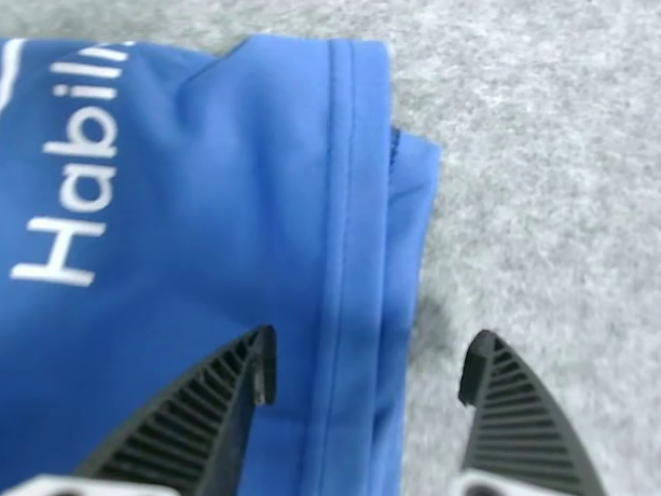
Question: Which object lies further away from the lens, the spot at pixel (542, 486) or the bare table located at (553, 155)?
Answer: bare table located at (553, 155)

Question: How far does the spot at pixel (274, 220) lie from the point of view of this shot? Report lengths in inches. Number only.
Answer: 6

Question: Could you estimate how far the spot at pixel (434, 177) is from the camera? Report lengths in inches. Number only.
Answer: 6

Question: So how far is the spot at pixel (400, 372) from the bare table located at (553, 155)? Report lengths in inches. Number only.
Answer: 3

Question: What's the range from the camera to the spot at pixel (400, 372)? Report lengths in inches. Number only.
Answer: 5

